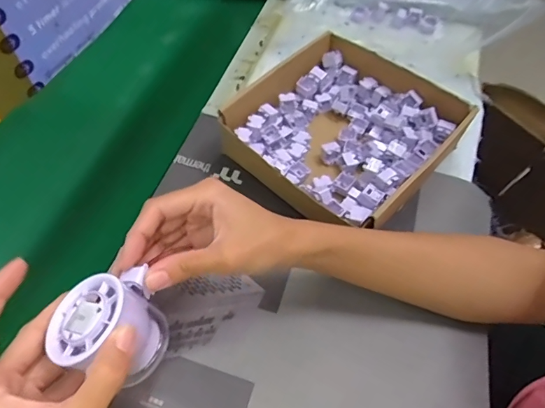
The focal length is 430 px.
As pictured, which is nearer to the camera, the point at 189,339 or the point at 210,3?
the point at 189,339

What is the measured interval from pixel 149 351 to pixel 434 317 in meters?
0.261

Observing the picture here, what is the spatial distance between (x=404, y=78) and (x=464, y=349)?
0.312 metres

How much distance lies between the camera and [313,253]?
1.088ft

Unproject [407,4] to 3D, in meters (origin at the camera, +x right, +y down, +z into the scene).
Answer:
(0.205, -0.304, 0.654)

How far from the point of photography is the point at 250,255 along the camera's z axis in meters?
0.301

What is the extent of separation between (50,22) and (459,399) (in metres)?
0.420

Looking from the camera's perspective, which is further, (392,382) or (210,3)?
(210,3)

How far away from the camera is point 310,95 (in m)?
0.538

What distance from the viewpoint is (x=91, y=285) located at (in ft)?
0.893

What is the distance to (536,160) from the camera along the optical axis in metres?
1.025

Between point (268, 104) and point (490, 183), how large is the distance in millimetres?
888

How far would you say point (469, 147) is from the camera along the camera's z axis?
1.760 feet

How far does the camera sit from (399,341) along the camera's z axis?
39.9 centimetres

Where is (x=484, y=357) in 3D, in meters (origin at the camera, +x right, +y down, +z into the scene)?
(0.193, 0.140, 0.394)

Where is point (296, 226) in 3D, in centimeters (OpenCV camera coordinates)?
(1.9, 1.8, 33.5)

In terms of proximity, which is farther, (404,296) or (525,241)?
(525,241)

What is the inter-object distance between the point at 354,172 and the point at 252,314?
0.634ft

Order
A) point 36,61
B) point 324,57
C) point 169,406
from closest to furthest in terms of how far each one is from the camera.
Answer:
point 36,61, point 169,406, point 324,57

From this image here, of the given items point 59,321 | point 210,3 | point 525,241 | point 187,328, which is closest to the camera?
point 59,321

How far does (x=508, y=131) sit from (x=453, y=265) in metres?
0.757

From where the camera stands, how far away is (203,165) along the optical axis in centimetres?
49.6

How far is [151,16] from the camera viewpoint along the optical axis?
693 mm
